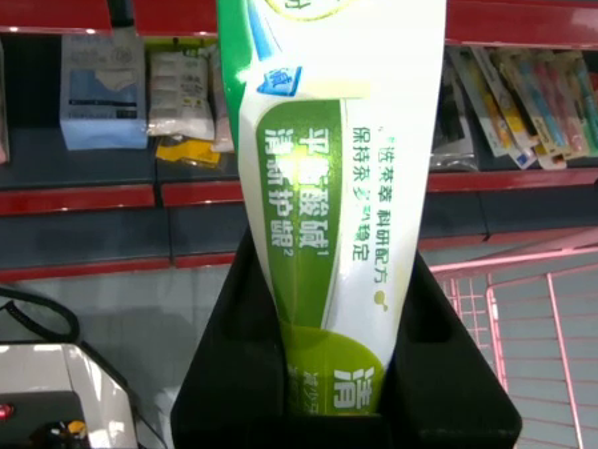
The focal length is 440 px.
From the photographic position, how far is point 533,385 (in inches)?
50.19

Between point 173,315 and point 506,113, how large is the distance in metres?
0.878

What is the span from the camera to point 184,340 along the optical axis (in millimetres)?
1096

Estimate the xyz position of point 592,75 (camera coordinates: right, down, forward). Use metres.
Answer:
(0.597, -0.305, 0.911)

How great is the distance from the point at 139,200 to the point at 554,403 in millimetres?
1256

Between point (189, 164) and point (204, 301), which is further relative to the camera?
point (204, 301)

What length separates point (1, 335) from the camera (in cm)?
98.3

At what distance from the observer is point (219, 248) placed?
1063mm

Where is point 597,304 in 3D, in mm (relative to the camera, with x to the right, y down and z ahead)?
(925, 250, 1383)

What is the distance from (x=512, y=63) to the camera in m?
0.853

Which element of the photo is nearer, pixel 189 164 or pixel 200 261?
pixel 189 164

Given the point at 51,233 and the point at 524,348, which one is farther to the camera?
the point at 524,348

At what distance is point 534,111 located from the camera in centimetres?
83.5

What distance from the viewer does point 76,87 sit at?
2.092 feet

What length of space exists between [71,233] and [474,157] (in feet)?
2.907

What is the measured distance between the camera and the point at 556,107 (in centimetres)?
85.3

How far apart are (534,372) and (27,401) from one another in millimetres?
1298

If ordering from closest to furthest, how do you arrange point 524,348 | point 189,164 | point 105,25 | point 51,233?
point 105,25 → point 189,164 → point 51,233 → point 524,348

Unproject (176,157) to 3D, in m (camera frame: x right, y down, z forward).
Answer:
(-0.198, -0.104, 0.688)

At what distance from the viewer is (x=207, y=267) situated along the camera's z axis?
113.4 centimetres

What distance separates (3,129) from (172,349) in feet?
2.186

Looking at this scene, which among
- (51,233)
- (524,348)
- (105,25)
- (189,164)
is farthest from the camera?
(524,348)

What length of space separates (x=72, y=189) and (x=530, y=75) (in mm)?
852
